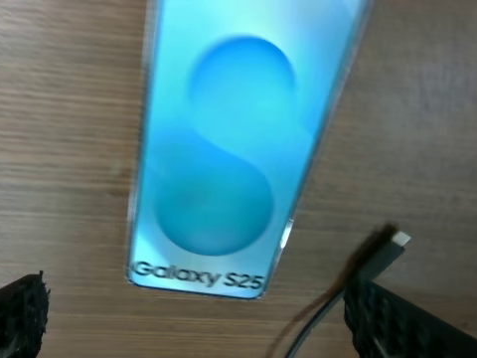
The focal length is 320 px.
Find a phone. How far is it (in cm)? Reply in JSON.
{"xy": [248, 56], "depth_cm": 11.2}
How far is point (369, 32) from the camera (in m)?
0.119
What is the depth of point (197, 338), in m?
0.188
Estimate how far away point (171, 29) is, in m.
0.108
